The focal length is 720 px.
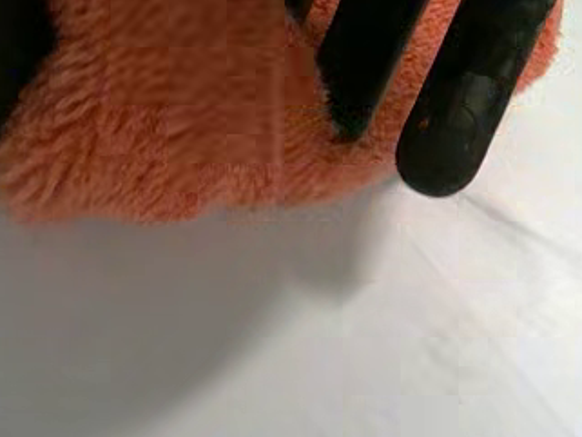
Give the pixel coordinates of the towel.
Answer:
(174,66)

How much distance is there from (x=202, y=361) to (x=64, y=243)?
2.9 cm

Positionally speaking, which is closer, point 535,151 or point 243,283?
point 243,283

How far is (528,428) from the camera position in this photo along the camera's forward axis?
0.16 metres

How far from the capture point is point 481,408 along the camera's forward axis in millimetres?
151

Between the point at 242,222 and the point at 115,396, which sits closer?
the point at 115,396

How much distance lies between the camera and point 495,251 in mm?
192

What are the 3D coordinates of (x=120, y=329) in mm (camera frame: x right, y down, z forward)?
(-27, 17, 110)

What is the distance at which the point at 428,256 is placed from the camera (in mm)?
172

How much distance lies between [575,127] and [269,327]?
19.8cm

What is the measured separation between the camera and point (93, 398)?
0.10 m

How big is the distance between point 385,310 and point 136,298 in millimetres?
57

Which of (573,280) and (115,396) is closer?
(115,396)

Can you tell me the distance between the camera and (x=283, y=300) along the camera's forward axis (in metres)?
0.14

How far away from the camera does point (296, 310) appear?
5.33 inches

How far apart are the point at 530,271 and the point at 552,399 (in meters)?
0.04

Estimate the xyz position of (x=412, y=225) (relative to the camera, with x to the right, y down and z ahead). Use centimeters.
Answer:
(2.9, 0.2, 17.6)

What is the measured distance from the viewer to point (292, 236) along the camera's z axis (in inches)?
5.83
